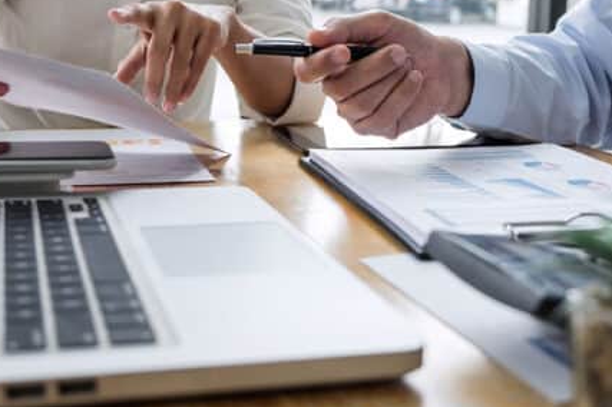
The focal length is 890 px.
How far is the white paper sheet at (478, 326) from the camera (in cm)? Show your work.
Edge pixels: (373, 256), (570, 399)
Actual span ≈ 11.1 cm
Span in the image = √((570 - 373)² + (399 - 256)²) = 243 px
Depth = focal length · actual span / span in the image = 890 · 11.1 / 243 = 40.7 cm
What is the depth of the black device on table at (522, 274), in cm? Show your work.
Edge pixels: (430, 233), (570, 291)
Actual span ≈ 6.7 cm
Span in the image = √((570 - 430)² + (291 - 233)²) = 152 px
Depth = focal length · actual span / span in the image = 890 · 6.7 / 152 = 39.2 cm
